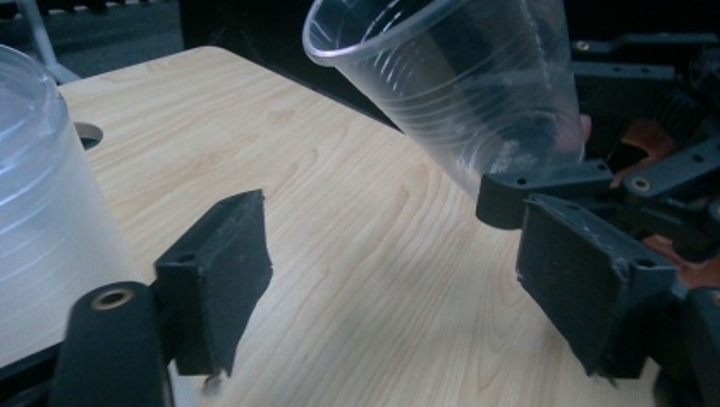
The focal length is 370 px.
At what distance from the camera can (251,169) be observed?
1.139 feet

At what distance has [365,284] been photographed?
10.95 inches

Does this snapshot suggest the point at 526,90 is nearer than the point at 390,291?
Yes

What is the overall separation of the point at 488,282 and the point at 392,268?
8.1 cm

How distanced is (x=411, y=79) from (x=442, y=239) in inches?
9.91

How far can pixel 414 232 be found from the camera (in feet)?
1.080

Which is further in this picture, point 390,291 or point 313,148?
point 313,148

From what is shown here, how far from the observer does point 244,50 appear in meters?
1.376

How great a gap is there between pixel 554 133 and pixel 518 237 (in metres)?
0.259

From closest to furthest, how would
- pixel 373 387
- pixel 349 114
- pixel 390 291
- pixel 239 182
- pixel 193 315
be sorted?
pixel 193 315
pixel 373 387
pixel 390 291
pixel 239 182
pixel 349 114

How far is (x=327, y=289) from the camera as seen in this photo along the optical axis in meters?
0.268

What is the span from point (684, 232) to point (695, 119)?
6.0 cm

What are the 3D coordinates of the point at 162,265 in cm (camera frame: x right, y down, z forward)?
(-3.7, 1.1, 6.9)

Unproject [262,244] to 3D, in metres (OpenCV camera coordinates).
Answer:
(-0.027, 0.011, 0.101)

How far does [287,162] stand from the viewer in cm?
36.5

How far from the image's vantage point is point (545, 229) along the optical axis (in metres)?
0.088

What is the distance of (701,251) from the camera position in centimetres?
11.5

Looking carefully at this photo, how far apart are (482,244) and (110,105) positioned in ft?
1.272

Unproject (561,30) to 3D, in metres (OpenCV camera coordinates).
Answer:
(0.052, -0.045, 0.097)

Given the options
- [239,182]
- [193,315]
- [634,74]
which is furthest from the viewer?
[239,182]

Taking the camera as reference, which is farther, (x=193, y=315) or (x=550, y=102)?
(x=550, y=102)

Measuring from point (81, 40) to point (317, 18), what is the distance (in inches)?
81.89

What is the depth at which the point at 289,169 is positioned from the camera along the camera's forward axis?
35.8cm
